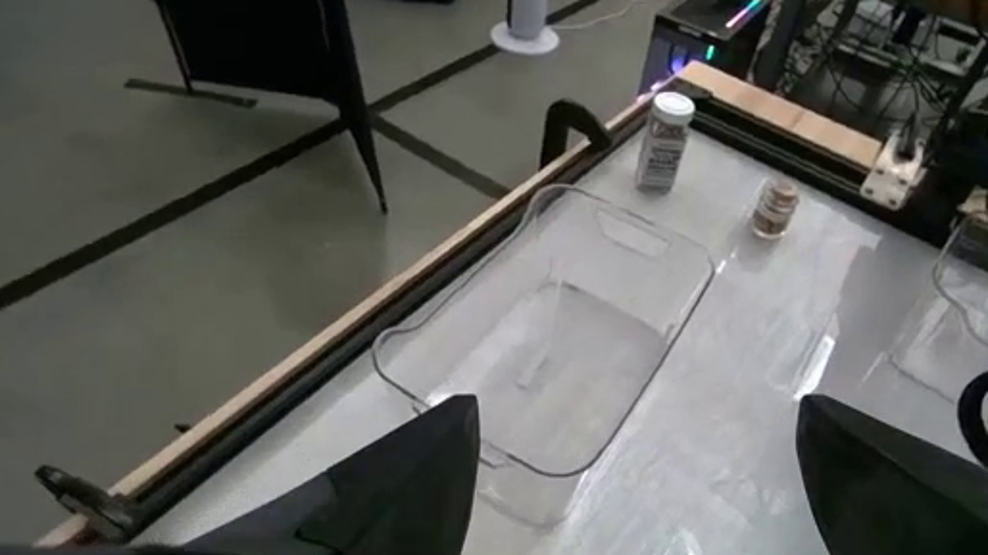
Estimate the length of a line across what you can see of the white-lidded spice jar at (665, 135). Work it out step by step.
True size: about 11.4 cm
Endpoints: (651, 191), (676, 93)
Size in the image = sqrt((676 - 651)^2 + (191 - 93)^2) = 101 px
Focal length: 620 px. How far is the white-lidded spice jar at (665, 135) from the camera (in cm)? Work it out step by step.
Depth = focal length * true size / size in the image = 620 * 11.4 / 101 = 70.0 cm
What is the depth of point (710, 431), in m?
0.537
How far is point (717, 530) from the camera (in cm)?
47.9
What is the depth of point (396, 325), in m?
0.565
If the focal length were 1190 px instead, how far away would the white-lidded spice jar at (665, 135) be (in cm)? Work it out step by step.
Depth = focal length * true size / size in the image = 1190 * 11.4 / 101 = 134.3 cm
